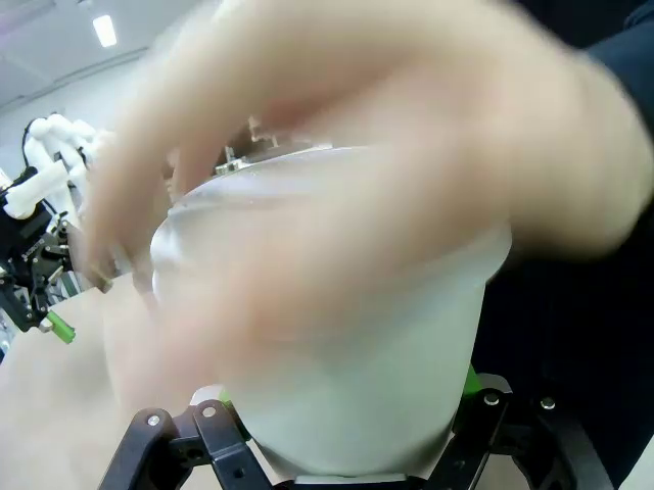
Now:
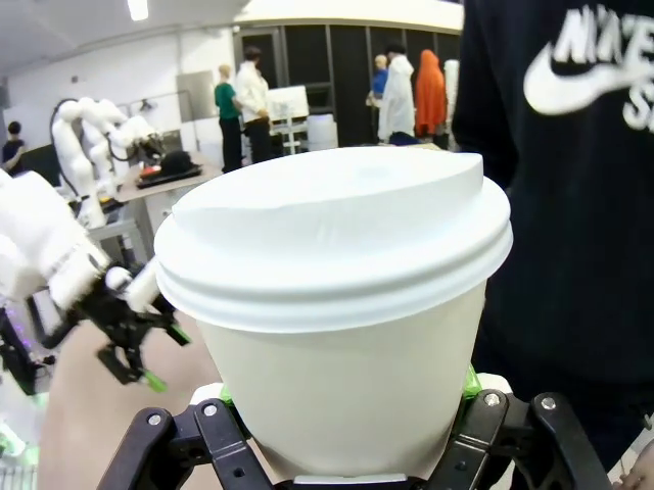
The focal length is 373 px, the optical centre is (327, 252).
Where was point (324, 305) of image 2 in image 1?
moved
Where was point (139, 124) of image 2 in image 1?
[110, 136]
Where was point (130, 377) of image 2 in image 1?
[27, 317]
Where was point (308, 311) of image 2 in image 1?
moved
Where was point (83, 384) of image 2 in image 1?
[24, 369]
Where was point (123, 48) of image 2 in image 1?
[97, 78]
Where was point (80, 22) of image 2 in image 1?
[50, 55]
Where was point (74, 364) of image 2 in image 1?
[20, 352]
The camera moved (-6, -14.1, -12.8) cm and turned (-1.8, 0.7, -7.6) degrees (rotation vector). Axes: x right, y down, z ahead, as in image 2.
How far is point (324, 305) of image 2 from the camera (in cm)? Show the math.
In image 1: it moved, so can't triangulate
Depth ≈ 6.3 cm
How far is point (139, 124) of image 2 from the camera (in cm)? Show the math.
In image 1: (110, 136)
Lens distortion: too large to triangulate
Depth ≈ 195.3 cm
